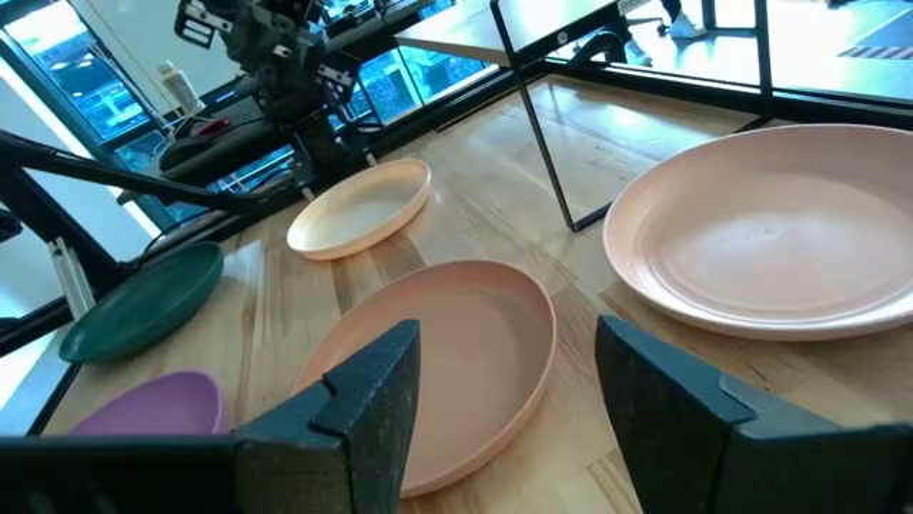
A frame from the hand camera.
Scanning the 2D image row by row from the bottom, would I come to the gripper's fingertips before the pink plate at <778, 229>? Yes.
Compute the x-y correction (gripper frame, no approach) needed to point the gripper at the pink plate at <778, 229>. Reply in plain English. The alignment correction needed for the pink plate at <778, 229> in the end effector's frame is 18.8 cm to the right and 3.0 cm down.
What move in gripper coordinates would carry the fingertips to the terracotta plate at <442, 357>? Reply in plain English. It's 2.7 cm to the left, 12.0 cm down and 17.8 cm forward in the gripper's frame.
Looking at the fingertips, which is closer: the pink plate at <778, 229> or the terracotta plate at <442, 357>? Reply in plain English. closer: the terracotta plate
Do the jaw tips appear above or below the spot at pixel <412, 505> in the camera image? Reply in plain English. The jaw tips appear above the spot at pixel <412, 505> in the camera image.
